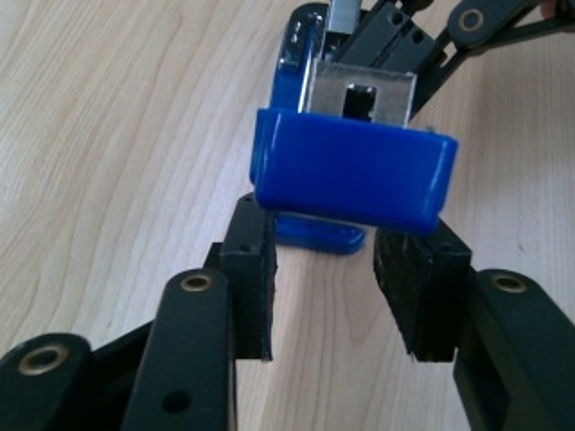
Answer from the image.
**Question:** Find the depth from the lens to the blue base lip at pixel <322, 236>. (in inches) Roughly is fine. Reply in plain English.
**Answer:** About 6 inches.

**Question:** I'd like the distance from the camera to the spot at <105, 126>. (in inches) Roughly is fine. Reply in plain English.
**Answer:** 7 inches, roughly.

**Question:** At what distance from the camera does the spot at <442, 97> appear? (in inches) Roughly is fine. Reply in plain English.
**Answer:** About 8 inches from the camera.

